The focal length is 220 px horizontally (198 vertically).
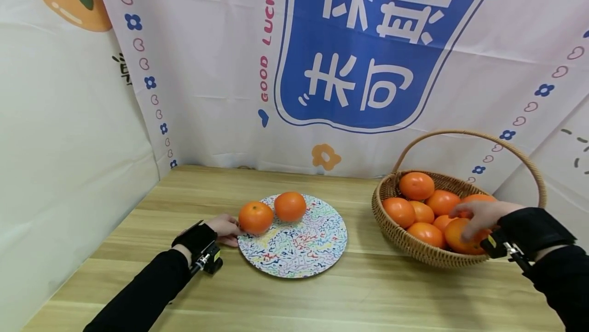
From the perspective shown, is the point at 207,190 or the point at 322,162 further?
the point at 322,162

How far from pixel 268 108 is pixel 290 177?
0.252m

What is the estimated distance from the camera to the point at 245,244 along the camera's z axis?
474mm

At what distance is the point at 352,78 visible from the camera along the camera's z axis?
1.659 ft

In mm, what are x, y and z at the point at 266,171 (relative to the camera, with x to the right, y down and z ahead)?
(-119, 20, 739)

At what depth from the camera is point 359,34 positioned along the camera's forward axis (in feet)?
1.473

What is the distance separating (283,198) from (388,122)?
0.377 m

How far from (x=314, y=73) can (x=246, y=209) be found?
0.380 metres

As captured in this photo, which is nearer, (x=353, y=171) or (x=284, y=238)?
(x=284, y=238)

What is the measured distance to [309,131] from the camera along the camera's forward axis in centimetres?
61.7

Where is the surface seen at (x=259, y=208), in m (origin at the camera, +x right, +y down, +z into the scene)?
(-0.091, 0.100, 0.481)

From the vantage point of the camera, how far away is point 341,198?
649 millimetres

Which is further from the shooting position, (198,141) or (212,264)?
(198,141)

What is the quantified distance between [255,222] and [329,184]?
11.87 inches

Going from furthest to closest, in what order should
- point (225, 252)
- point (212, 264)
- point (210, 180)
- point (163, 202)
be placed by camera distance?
1. point (210, 180)
2. point (163, 202)
3. point (225, 252)
4. point (212, 264)

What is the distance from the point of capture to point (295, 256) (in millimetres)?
464

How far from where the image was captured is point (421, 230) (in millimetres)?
460

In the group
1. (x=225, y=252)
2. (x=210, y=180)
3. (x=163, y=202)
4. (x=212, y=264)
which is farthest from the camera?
(x=210, y=180)

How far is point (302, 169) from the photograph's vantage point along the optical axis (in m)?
0.728

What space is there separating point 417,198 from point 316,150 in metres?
0.303

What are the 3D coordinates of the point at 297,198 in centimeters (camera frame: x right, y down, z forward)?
(-0.9, 8.3, 52.6)

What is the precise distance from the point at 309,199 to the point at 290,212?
0.096m

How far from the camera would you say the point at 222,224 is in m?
0.431
